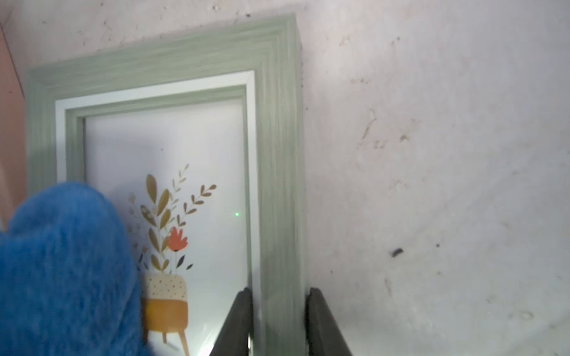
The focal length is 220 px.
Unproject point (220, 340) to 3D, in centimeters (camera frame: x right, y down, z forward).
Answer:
(-2.0, 4.7, 6.6)

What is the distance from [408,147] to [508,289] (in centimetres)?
6.3

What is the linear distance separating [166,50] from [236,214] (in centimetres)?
7.7

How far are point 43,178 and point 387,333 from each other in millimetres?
188

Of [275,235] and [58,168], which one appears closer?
[275,235]

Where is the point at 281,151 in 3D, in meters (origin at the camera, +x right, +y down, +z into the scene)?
(-0.002, -0.010, 0.090)

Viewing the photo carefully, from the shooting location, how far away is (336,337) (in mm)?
67

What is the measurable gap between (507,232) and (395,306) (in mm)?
51

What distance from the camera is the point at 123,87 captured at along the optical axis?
0.100m

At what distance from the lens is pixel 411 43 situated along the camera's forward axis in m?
0.092

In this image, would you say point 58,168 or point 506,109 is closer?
point 506,109

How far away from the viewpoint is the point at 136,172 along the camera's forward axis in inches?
4.32

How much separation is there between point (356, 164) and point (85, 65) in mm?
143

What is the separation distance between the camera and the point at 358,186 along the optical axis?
3.79 inches

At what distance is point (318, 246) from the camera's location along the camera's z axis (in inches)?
3.93

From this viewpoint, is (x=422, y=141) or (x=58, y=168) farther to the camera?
(x=58, y=168)

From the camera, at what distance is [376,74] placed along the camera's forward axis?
0.095 m

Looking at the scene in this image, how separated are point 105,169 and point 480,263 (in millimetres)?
179

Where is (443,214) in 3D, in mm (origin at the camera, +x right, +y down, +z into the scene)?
(64, 14, 90)

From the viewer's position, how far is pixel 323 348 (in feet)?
0.211

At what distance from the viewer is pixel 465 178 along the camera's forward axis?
0.089m
